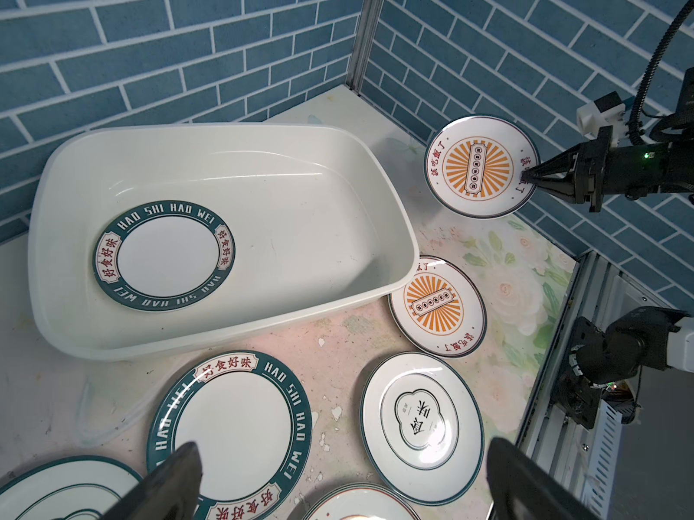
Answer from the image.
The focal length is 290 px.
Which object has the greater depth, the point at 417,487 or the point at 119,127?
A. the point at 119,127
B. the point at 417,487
A. the point at 119,127
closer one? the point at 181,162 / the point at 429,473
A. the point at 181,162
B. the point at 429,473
B. the point at 429,473
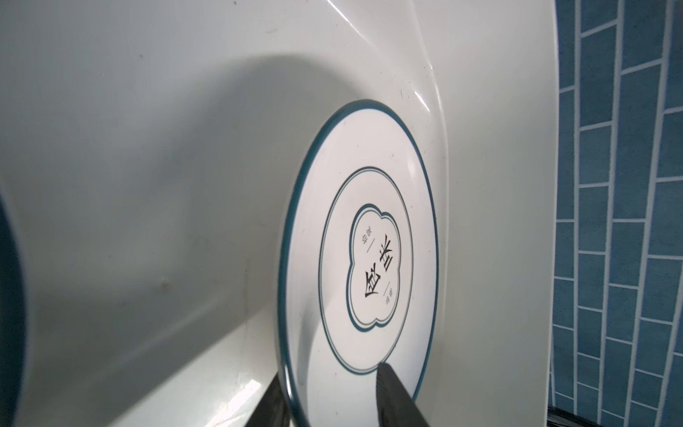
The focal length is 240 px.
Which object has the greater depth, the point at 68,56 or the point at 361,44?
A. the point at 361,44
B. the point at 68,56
A. the point at 361,44
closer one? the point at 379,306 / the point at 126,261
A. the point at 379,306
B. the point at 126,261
B. the point at 126,261
